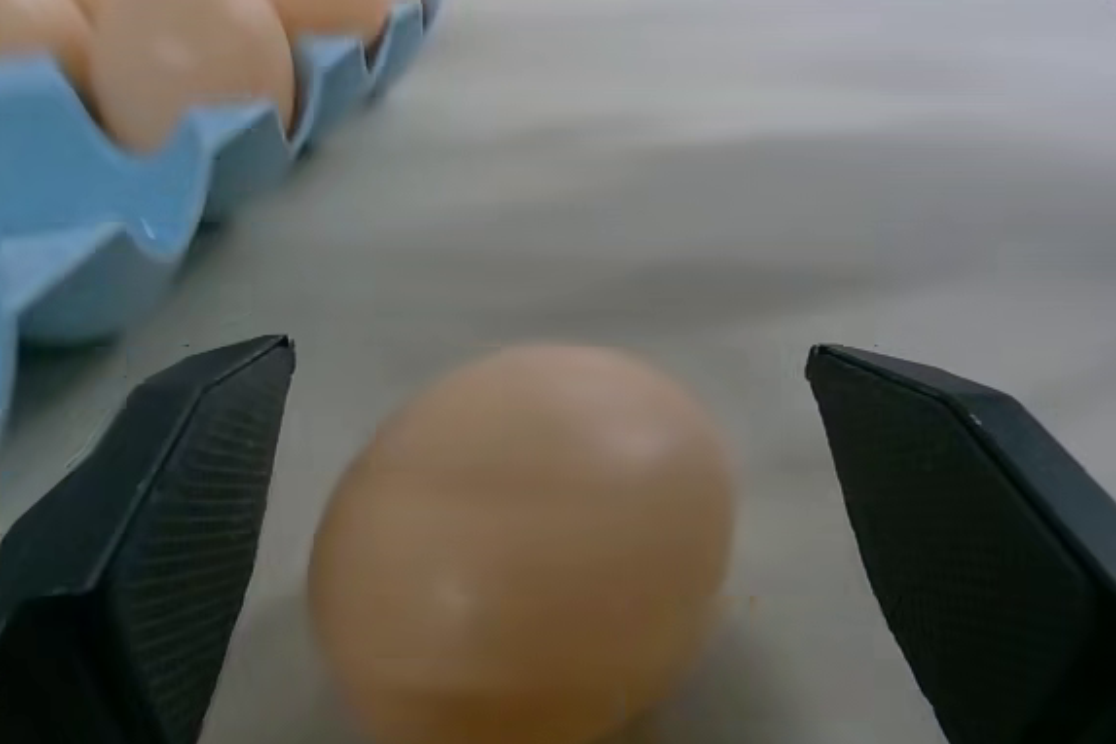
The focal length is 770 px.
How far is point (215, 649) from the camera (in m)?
0.073
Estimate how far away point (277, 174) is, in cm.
19.5
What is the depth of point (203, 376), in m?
0.078
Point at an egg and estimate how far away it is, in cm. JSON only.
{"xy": [520, 558], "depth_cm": 8.1}
